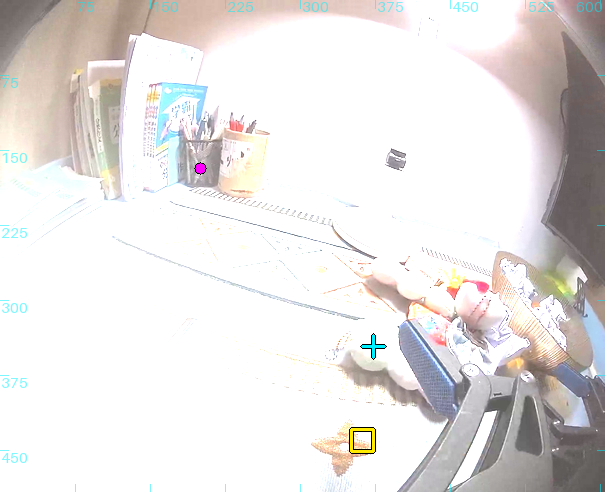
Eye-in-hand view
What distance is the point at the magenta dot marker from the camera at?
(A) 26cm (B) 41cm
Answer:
(B)
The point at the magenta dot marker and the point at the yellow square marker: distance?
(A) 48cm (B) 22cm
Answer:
(A)
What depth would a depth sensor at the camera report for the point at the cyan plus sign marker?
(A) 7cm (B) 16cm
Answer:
(B)
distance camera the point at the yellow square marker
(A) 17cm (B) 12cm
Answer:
(B)
